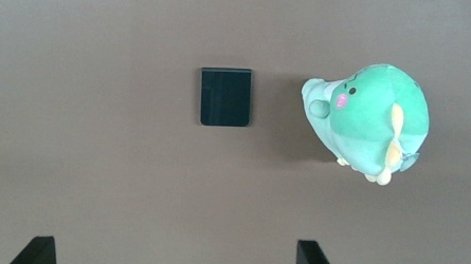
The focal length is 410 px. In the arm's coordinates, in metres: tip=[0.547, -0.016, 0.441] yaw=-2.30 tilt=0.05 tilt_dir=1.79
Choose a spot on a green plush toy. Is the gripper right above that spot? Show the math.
Green plush toy: at (369, 117)
Where the gripper would land: (204, 95)
Gap right in the picture: about 0.176 m
Gap up in the picture: about -0.002 m
Picture right, in the arm's axes = (cos(yaw), sin(yaw)) = (cos(-2.30), sin(-2.30)) = (-0.666, -0.746)
Picture up, in the arm's axes = (-sin(yaw), cos(yaw)) = (0.746, -0.666)
Move = gap right * picture right + gap up * picture up = 0.176 * (-0.666, -0.746) + (-0.002) * (0.746, -0.666) = (-0.119, -0.130) m
Target = tip + move = (0.547, -0.016) + (-0.119, -0.130) = (0.428, -0.146) m
Distance to move = sqrt((-0.119)^2 + (-0.130)^2) = 0.176 m
Lined up (within 0.02 m)? 0.176 >= 0.02, so no
